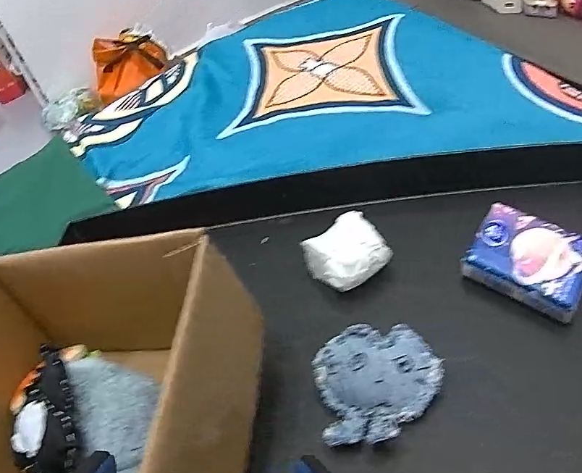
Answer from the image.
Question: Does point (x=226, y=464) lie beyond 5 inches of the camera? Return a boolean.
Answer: true

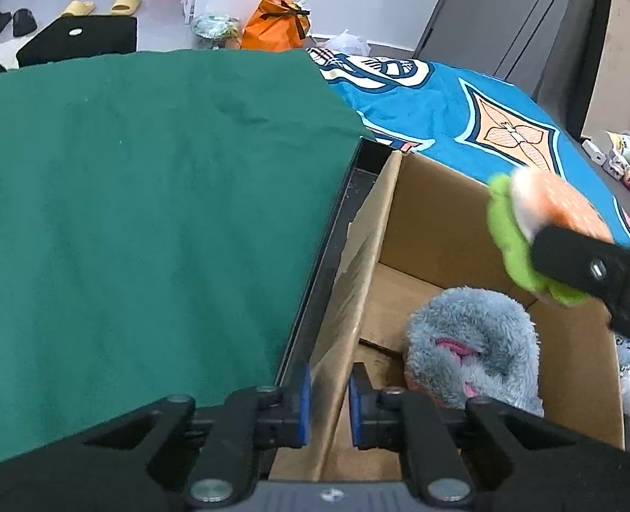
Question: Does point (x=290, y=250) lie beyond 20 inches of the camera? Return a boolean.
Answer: false

